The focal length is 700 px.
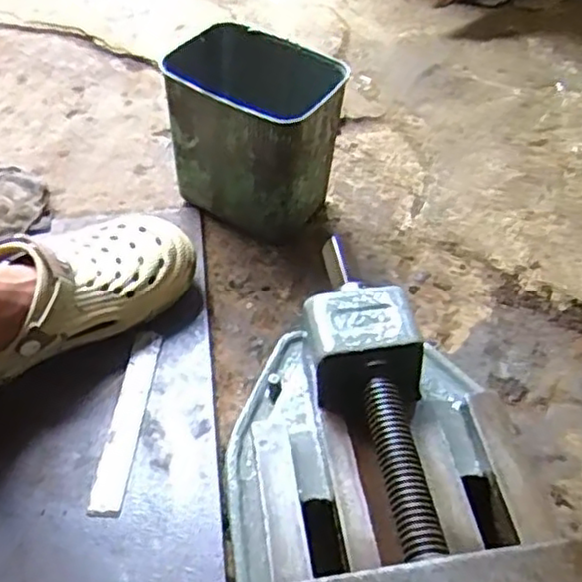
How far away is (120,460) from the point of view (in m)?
0.544

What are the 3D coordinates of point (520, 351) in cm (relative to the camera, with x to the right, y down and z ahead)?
(20.6, 5.5, 63.0)

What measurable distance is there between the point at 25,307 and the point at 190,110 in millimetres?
240

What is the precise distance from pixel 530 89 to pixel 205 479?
25.18 inches

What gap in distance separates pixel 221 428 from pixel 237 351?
81mm

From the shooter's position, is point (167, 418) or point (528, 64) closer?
point (167, 418)

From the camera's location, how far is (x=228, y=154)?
0.665 metres

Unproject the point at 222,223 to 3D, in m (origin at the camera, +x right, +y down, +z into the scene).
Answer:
(-0.073, -0.072, 0.747)

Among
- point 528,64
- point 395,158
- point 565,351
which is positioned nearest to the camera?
point 565,351

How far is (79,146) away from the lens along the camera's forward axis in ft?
2.790

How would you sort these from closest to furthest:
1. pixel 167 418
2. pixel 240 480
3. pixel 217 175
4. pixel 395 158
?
pixel 240 480
pixel 167 418
pixel 217 175
pixel 395 158

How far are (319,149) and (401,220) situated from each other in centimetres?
13.3

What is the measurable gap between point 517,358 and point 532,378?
2.3cm

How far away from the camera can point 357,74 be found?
926 millimetres

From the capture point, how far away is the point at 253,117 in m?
0.606

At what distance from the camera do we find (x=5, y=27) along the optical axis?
1.057 metres

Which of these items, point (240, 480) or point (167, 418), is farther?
point (167, 418)

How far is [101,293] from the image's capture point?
59.1cm

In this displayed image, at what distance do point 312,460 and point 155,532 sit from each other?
0.407 ft

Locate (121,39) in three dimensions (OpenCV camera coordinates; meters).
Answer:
(-0.253, -0.375, 1.045)

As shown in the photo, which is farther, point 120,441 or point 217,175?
point 217,175

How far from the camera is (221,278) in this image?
2.261 ft

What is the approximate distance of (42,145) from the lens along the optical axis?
2.793ft
